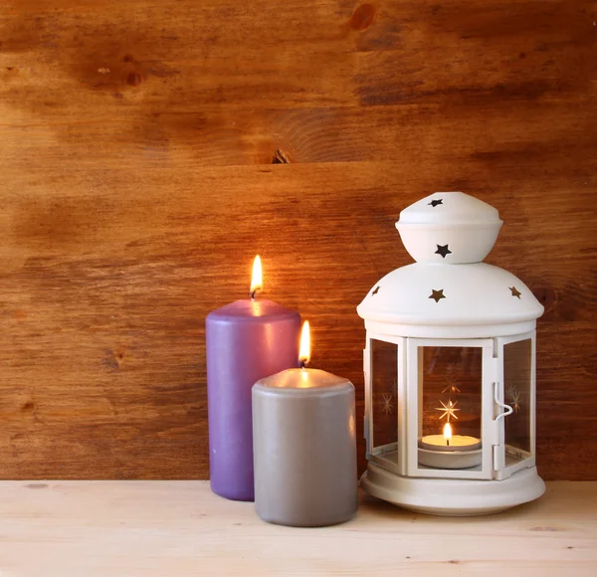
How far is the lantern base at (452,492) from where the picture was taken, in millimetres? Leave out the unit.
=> 819
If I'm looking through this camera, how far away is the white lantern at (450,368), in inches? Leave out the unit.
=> 33.0
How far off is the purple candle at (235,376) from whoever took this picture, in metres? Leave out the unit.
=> 0.867
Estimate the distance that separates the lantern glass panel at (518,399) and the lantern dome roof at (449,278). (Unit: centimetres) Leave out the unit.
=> 9.5
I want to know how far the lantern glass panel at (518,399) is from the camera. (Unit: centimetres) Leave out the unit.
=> 84.6
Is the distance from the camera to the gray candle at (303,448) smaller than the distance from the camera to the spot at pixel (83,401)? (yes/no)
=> Yes
